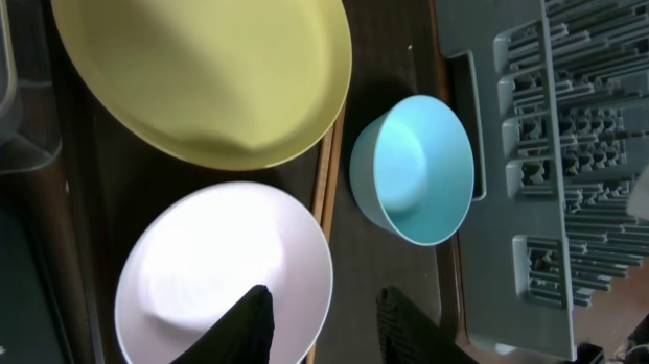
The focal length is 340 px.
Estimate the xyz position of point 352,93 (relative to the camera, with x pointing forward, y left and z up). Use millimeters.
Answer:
(294, -24, 77)

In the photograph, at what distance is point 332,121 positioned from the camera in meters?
0.252

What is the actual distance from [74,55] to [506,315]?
405 millimetres

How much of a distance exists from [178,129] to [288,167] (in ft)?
0.268

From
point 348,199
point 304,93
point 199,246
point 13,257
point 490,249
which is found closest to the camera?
point 13,257

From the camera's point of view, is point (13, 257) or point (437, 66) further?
point (437, 66)

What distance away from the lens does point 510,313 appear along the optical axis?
0.334 m

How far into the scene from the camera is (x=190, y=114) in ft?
0.717

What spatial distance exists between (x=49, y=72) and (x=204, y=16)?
97 mm

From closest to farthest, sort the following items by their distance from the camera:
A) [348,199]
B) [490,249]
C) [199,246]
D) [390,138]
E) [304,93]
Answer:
[199,246] < [304,93] < [348,199] < [390,138] < [490,249]

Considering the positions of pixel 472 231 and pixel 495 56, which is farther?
pixel 472 231

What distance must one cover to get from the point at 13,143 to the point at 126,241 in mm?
74

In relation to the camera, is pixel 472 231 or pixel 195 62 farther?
pixel 472 231

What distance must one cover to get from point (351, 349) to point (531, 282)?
18.5 centimetres

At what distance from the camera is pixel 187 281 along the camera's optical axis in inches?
8.36

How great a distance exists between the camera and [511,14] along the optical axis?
0.305 meters

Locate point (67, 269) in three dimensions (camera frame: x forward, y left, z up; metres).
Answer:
(0.177, 0.136, -0.046)

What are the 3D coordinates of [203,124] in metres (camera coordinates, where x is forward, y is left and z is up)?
(0.222, 0.080, 0.038)

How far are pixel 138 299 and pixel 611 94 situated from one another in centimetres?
75.7

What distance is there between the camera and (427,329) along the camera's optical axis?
6.9 cm

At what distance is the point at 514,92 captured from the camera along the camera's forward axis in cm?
31.5

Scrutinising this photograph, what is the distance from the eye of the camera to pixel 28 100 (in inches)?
6.75

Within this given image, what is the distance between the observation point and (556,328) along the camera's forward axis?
0.302 m
